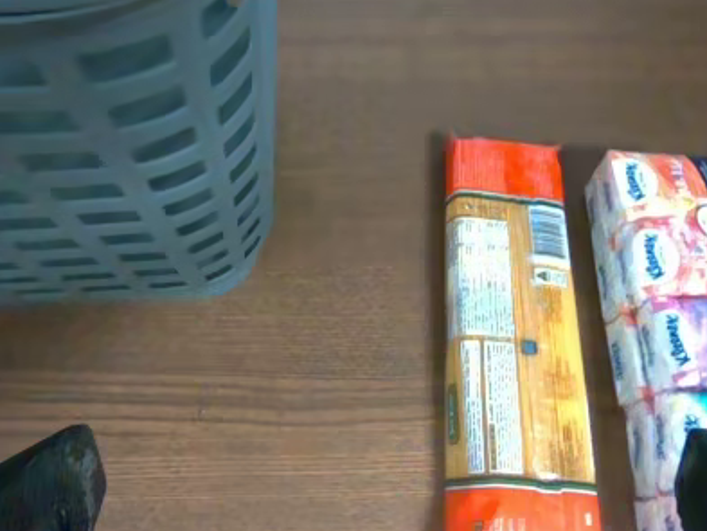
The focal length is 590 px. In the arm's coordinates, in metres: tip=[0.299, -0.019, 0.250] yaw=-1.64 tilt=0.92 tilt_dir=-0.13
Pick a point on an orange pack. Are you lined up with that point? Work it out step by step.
Orange pack: pixel (522, 503)
Going straight down, the gripper lands at: (355, 525)
Gap right in the picture ≈ 0.086 m
Gap up in the picture ≈ 0.010 m
Picture right, in the arm's axes = (cos(yaw), sin(yaw)) = (cos(-1.64), sin(-1.64)) = (-0.069, -0.998)
Picture up, in the arm's axes = (-sin(yaw), cos(yaw)) = (0.998, -0.069)
Move = gap right × picture right + gap up × picture up = 0.086 × (-0.069, -0.998) + 0.010 × (0.998, -0.069) = (0.004, -0.087) m
Goal = tip + move = (0.299, -0.019) + (0.004, -0.087) = (0.303, -0.106) m
Distance to move = √(0.004² + (-0.087)²) = 0.087 m
Lined up (within 0.02 m)? 0.087 ≥ 0.02, so no
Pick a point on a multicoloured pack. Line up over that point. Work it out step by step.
Multicoloured pack: pixel (689, 377)
Going straight down, the gripper lands at: (355, 525)
Gap right in the picture ≈ 0.177 m
Gap up in the picture ≈ 0.071 m
Picture right, in the arm's axes = (cos(yaw), sin(yaw)) = (cos(-1.64), sin(-1.64)) = (-0.069, -0.998)
Picture up, in the arm's axes = (-sin(yaw), cos(yaw)) = (0.998, -0.069)
Move = gap right × picture right + gap up × picture up = 0.177 × (-0.069, -0.998) + 0.071 × (0.998, -0.069) = (0.059, -0.182) m
Goal = tip + move = (0.299, -0.019) + (0.059, -0.182) = (0.358, -0.201) m
Distance to move = √(0.059² + (-0.182)²) = 0.191 m
Already lined up (within 0.02 m)? 0.191 ≥ 0.02, so no
